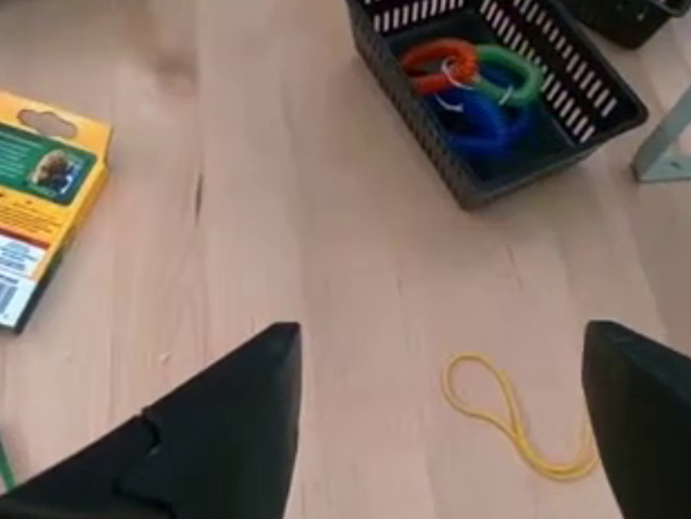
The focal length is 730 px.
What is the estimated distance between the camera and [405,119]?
0.412 m

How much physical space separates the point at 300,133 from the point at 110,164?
104 millimetres

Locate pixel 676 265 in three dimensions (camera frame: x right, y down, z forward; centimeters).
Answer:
(18.6, 0.3, 39.8)

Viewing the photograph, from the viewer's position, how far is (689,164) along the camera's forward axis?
427 millimetres

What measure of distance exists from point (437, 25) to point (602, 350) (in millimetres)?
390

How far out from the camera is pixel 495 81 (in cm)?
42.5

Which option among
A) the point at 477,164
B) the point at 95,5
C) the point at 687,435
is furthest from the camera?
the point at 95,5

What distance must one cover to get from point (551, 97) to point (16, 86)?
306mm

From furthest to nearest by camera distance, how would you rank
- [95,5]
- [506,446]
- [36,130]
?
1. [95,5]
2. [36,130]
3. [506,446]

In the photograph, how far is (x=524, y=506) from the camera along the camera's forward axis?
335 mm

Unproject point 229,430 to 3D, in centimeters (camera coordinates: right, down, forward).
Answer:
(-1.1, 1.7, 7.4)

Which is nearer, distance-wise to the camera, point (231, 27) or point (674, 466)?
point (674, 466)

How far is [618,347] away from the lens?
9.3cm

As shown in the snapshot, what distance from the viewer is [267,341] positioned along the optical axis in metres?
0.098

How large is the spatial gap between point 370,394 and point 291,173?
0.424ft

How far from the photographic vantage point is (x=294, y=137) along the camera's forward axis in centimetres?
41.1

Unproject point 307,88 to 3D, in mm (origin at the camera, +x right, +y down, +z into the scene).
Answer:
(-22, -101, 427)

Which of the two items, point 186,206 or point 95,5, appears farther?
point 95,5

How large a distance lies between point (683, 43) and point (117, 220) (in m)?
0.380

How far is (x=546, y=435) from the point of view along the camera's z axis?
350 millimetres

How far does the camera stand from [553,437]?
1.147 feet

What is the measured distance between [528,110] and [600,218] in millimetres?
76
